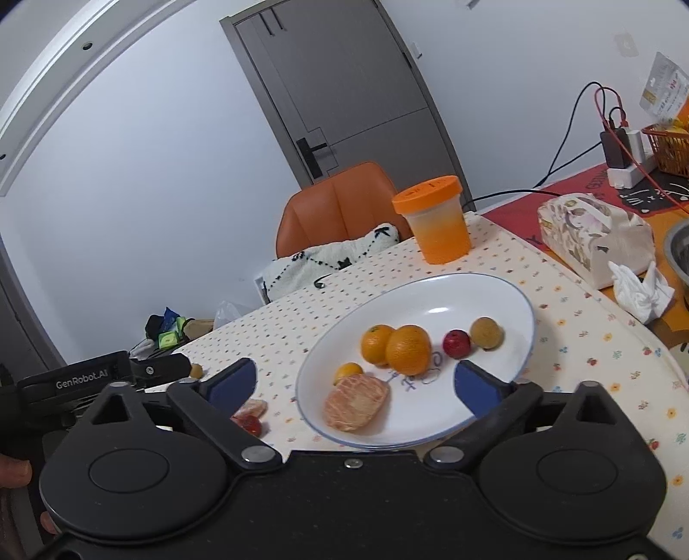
**Question:** Please work out how wide the small orange at [408, 353] is.
**Answer:** That'd be about 37 millimeters.

**Question:** What is the true 3D distance from the smaller oval yellow-orange fruit at [350, 368] to the white plate at [422, 409]?
**Answer:** That's roughly 78 millimeters.

**Question:** If you measured straight from the small orange at [408, 353] to the peeled pink segment at [357, 397] with a ruler, what would you get?
**Answer:** Looks like 53 millimeters.

**Question:** The peeled pink segment at [357, 397] — depth?
**Answer:** Its depth is about 237 millimeters.

